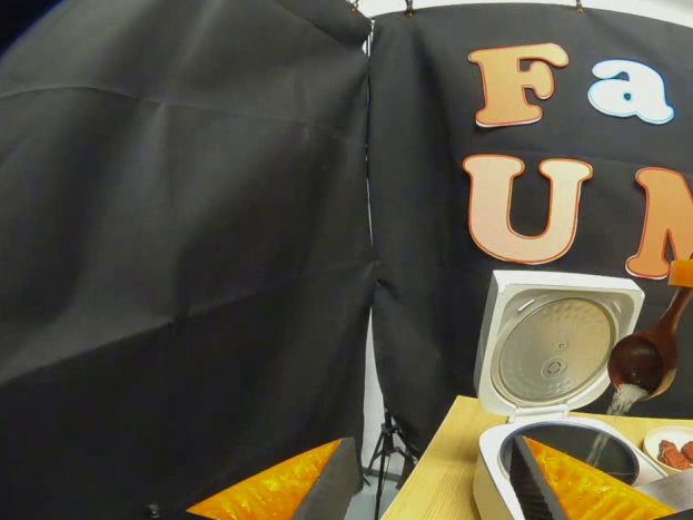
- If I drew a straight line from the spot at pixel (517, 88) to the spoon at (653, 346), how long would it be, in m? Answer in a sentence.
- The spot at pixel (517, 88) and the spoon at (653, 346) are 0.846 m apart.
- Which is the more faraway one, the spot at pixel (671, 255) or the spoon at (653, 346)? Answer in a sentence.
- Of the pair the spot at pixel (671, 255) and the spoon at (653, 346), the one farther out is the spot at pixel (671, 255).
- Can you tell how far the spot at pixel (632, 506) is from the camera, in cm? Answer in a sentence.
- Looking through the camera, the spot at pixel (632, 506) is about 5.4 cm away.
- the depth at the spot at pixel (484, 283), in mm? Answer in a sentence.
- Looking through the camera, the spot at pixel (484, 283) is about 850 mm away.
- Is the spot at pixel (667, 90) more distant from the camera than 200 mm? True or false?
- True.
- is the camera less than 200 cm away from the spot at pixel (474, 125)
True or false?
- True.
